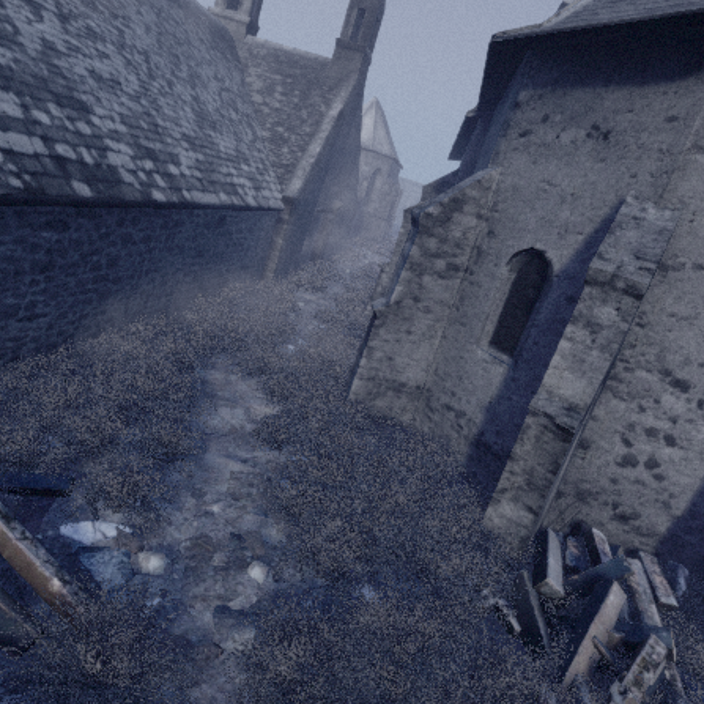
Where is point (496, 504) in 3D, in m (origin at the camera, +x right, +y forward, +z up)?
(1.93, 6.97, -2.01)

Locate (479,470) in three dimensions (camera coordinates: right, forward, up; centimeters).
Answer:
(214, 872, -195)

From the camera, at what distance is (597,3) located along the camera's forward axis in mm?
7620

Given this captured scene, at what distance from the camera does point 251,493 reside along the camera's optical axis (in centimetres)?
670

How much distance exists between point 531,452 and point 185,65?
13778 mm

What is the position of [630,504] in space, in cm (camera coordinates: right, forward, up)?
(406, 761, -219)

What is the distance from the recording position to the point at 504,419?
8.34 meters

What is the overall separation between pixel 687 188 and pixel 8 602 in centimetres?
845

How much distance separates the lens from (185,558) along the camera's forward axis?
17.9ft

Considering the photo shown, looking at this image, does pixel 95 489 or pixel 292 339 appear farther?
pixel 292 339

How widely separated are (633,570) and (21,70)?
1069 cm

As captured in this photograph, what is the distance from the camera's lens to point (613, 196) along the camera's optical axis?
23.0ft

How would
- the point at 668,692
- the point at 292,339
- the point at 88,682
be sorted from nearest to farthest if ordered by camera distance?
the point at 88,682 < the point at 668,692 < the point at 292,339

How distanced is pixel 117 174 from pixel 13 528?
5837mm

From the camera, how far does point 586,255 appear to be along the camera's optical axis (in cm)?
729

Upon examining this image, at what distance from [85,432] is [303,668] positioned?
148 inches

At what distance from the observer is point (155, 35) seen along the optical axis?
1268cm

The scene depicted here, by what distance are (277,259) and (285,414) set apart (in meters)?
9.42

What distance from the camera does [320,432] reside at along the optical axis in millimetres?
8511

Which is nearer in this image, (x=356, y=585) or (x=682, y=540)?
(x=356, y=585)

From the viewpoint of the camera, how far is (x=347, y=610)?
552 cm

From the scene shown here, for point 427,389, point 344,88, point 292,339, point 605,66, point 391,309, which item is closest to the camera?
point 605,66

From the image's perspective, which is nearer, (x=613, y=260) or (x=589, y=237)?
(x=613, y=260)
